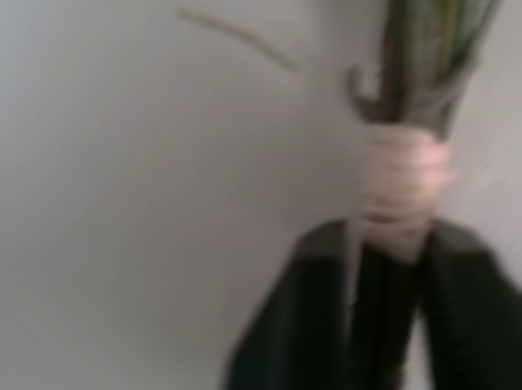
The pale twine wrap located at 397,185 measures 1.3 cm across.
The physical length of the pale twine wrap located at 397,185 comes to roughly 2.1 cm.
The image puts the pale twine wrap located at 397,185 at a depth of 8.7 cm.
